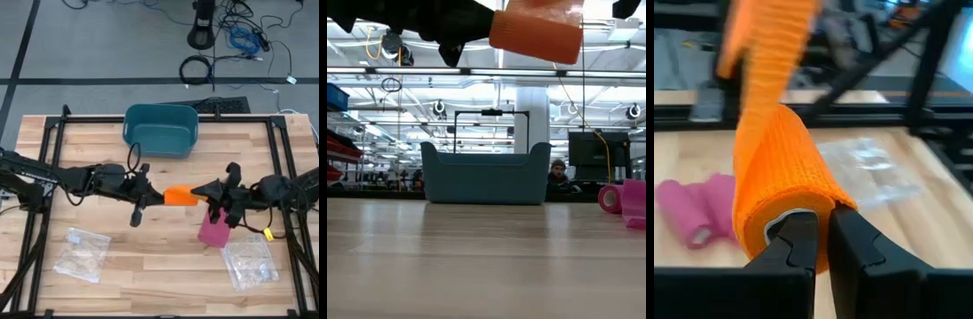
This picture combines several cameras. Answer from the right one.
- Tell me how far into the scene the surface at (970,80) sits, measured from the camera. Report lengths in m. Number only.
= 3.216
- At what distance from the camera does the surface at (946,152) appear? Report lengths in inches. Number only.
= 26.6
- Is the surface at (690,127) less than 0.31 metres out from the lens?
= No
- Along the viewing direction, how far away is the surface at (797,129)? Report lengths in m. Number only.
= 0.146
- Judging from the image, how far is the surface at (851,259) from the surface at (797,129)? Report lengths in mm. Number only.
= 90
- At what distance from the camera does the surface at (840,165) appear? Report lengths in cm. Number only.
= 49.5
